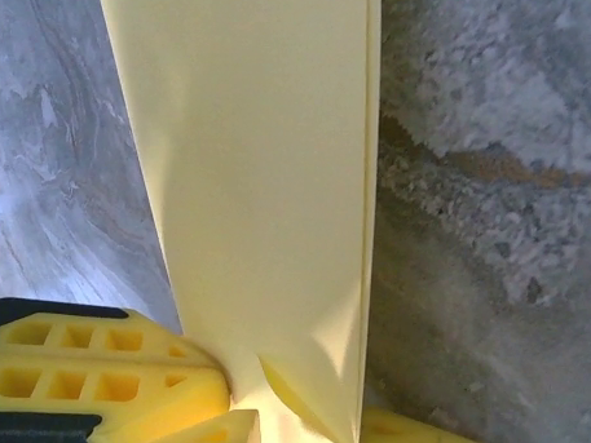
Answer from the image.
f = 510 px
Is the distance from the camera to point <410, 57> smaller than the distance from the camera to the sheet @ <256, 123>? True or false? True
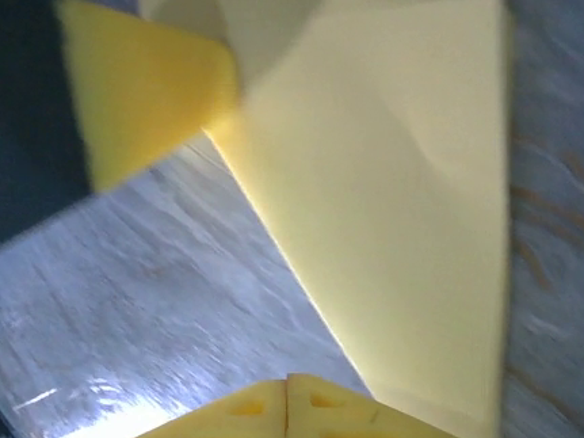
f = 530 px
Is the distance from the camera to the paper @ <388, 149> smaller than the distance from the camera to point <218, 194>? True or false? True
